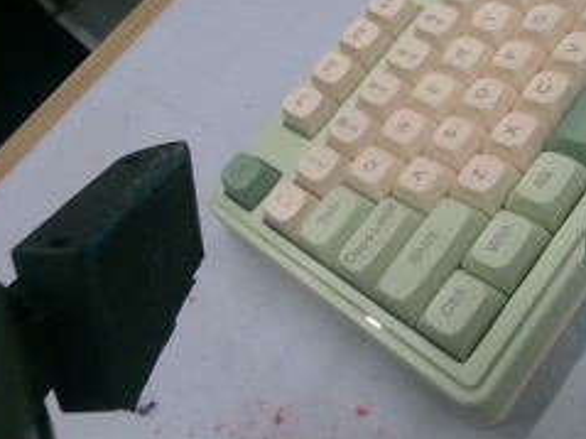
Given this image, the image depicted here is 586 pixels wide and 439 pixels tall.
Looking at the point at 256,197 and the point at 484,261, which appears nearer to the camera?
the point at 484,261

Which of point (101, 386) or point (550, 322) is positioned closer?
point (101, 386)

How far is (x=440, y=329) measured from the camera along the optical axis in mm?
146

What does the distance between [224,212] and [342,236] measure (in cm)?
6.0

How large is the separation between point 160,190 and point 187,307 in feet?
0.53

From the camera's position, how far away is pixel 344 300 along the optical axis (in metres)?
0.17

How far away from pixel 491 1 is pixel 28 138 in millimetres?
391

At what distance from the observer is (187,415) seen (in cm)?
21.5

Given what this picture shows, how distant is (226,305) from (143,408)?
5.2cm

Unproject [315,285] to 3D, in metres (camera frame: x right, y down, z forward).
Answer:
(0.008, 0.023, 0.183)

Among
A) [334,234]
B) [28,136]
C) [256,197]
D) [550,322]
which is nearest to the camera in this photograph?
[550,322]

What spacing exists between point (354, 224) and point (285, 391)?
0.07 metres

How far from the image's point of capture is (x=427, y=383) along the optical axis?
5.99 inches

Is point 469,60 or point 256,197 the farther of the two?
point 256,197

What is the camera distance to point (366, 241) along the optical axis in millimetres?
173

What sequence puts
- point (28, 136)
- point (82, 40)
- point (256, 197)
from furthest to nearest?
1. point (82, 40)
2. point (28, 136)
3. point (256, 197)

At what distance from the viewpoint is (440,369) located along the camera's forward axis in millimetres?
149

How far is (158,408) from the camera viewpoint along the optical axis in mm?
224

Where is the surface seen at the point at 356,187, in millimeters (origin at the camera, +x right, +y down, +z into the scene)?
(24, -12, 191)

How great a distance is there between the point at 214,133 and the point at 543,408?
22.1cm

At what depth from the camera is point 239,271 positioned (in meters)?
0.24

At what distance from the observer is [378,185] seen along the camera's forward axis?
0.602 feet

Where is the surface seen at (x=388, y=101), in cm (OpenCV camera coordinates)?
(3.6, -4.4, 19.7)
